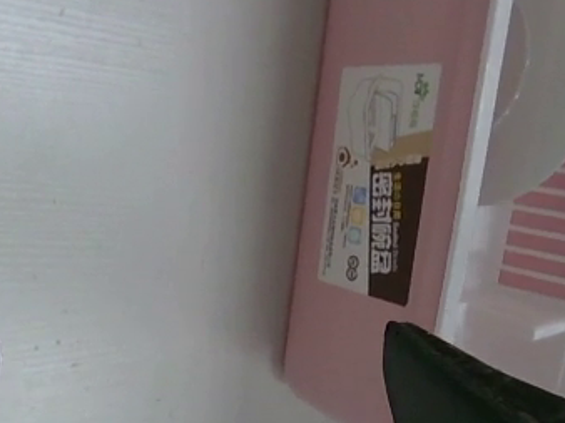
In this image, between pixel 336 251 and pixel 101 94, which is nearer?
pixel 101 94

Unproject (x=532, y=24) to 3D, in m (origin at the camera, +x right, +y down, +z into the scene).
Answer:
(0.141, -0.106, 0.400)

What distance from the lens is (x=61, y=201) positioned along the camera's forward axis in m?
0.361

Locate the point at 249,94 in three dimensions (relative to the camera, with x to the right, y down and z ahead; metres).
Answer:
(-0.023, -0.078, 0.450)

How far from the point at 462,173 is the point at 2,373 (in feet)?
0.925

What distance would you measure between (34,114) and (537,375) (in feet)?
1.699

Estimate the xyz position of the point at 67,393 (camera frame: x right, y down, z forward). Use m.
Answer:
(-0.132, 0.112, 0.383)

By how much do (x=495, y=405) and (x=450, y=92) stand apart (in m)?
0.326

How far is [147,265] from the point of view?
411mm

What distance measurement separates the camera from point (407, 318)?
0.416 metres

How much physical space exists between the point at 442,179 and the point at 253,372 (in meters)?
0.210

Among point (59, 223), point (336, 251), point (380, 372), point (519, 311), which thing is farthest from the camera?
point (519, 311)

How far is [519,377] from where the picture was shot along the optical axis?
643mm

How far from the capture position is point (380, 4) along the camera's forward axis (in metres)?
0.445

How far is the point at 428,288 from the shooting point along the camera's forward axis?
1.299 feet

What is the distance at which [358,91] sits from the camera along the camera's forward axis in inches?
17.84

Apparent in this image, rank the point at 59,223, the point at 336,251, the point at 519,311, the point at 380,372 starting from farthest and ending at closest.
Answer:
the point at 519,311
the point at 336,251
the point at 380,372
the point at 59,223

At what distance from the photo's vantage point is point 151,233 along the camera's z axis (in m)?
0.409

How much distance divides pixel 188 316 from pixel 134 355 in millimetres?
47

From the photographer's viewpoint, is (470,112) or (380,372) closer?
(470,112)

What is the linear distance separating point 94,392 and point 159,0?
0.242 m

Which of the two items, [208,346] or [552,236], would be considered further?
[552,236]

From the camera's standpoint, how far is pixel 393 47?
0.434 meters
